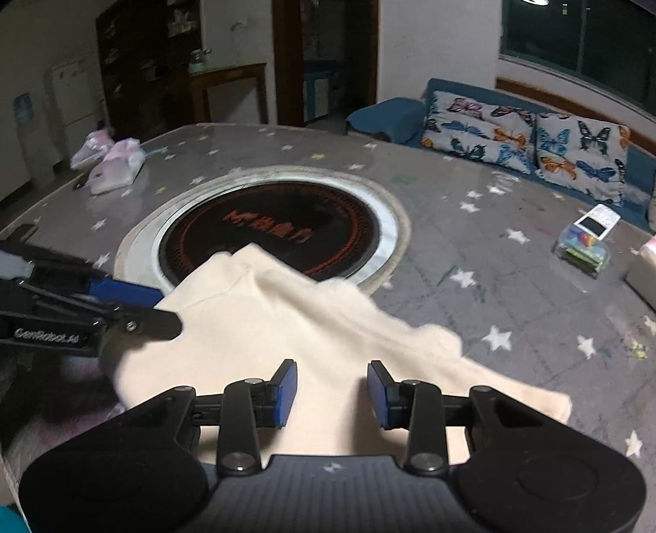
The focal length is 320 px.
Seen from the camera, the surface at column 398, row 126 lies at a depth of 1364 mm.
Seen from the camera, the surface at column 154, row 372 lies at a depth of 154 mm.
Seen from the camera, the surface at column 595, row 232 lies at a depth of 313 mm.
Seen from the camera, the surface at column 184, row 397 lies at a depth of 78 mm.
